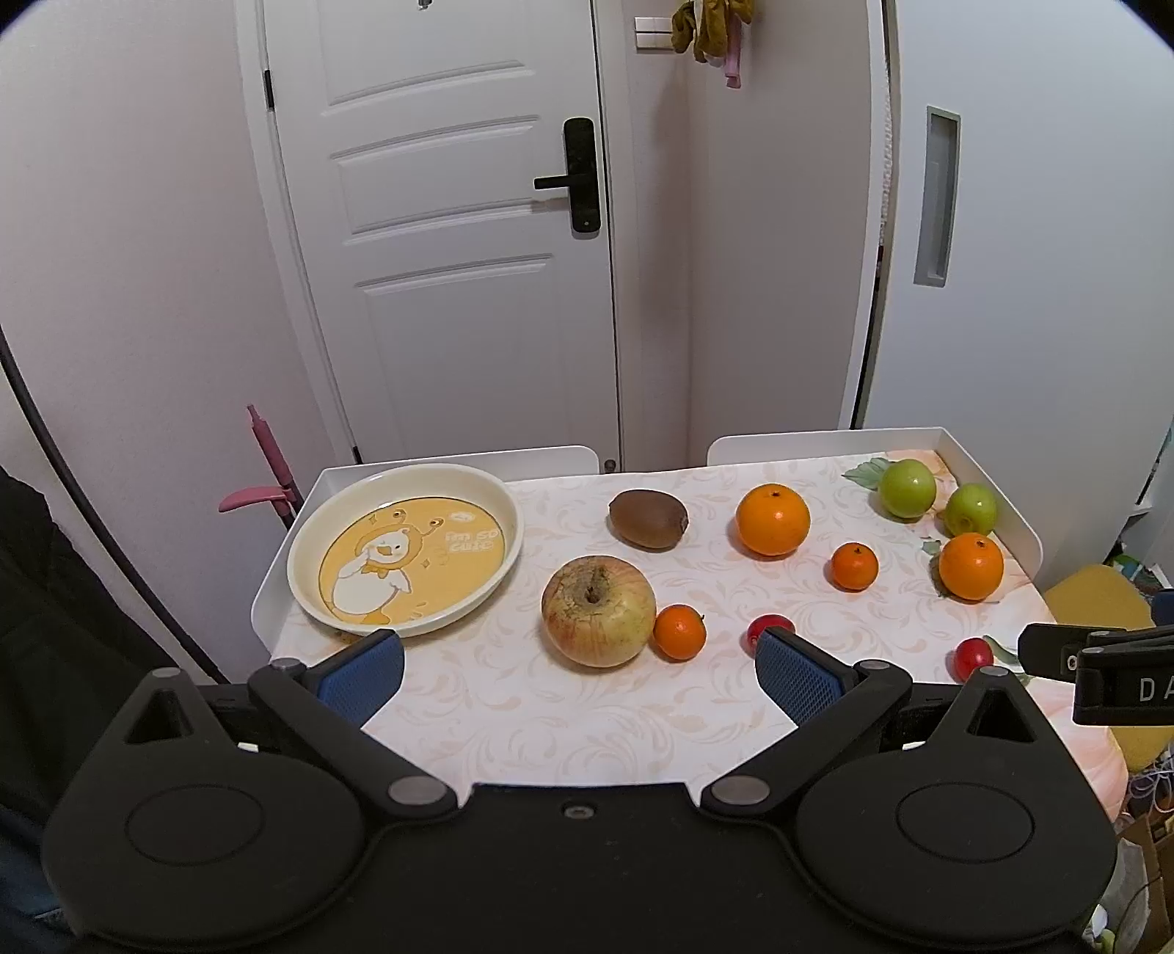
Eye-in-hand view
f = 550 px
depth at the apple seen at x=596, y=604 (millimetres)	346
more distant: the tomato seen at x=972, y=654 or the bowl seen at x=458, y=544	bowl
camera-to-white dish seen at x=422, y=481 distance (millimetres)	502
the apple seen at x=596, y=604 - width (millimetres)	76
